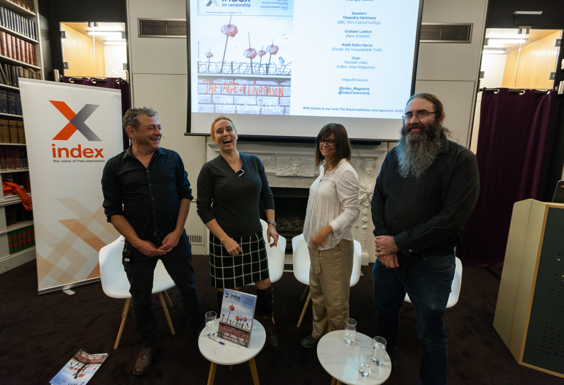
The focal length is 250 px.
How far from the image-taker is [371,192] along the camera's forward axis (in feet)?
9.66

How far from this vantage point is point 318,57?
261 cm

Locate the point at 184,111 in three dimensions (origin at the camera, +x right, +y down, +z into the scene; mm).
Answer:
(-1137, -937, 2955)

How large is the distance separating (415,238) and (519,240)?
125 centimetres

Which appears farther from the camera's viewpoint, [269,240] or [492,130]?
[492,130]

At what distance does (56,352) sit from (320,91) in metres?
3.01

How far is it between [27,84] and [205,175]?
6.33 ft

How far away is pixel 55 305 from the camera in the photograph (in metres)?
2.18

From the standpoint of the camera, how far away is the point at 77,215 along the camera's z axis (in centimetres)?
238

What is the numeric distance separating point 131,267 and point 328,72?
2.45 meters

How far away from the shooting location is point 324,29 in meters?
2.55

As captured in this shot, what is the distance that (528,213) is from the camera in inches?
67.7

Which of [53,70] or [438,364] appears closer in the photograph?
[438,364]

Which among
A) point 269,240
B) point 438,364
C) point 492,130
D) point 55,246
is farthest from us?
point 492,130

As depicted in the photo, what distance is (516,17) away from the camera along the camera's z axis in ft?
9.13

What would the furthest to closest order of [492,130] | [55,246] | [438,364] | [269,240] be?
[492,130] > [55,246] > [269,240] > [438,364]

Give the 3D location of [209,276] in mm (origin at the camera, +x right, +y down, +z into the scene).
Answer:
(-715, 825, 2512)

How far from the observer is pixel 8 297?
2.27 meters

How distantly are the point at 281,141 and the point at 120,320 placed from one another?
2.23 m

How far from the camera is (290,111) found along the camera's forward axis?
2738 mm

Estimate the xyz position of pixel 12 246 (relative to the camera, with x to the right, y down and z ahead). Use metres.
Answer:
(-2.98, 0.60, 2.82)

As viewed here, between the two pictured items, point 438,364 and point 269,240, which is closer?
point 438,364

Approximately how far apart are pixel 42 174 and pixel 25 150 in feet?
4.33
